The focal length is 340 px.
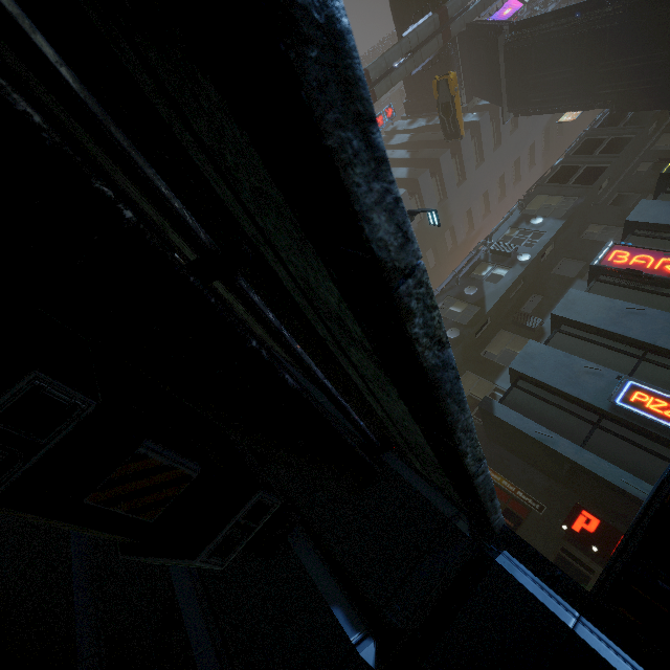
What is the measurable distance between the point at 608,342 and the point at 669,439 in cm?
381

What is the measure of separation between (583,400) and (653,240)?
849 cm

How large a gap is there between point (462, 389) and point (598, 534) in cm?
1426

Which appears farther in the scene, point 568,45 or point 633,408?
point 568,45

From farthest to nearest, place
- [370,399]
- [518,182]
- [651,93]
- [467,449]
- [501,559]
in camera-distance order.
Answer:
[518,182], [651,93], [370,399], [501,559], [467,449]

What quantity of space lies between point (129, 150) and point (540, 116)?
4819 centimetres

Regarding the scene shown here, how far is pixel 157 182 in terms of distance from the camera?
3.53 ft

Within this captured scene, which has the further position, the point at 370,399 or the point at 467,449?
the point at 370,399

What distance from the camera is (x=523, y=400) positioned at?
12.2 metres

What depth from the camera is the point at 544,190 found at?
20.5m

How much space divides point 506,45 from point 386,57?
26.3 feet

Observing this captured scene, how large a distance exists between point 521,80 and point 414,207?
11.2 metres

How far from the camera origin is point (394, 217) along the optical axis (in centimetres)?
65

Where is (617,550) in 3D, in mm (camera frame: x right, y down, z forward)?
(2617, 1996, 3107)

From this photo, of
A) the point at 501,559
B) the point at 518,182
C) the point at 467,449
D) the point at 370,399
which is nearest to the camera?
the point at 467,449

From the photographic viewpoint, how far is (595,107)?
22484 millimetres

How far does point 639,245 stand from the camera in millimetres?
13648

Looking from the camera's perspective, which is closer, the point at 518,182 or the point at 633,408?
the point at 633,408

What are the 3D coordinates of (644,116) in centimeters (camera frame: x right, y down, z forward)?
(1939, -1368, 2100)

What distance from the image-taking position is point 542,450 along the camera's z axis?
1126 cm

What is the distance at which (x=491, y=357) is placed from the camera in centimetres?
1688

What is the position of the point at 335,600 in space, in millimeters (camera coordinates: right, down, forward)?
(4, 1779, 2246)

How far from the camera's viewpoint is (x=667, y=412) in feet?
32.3
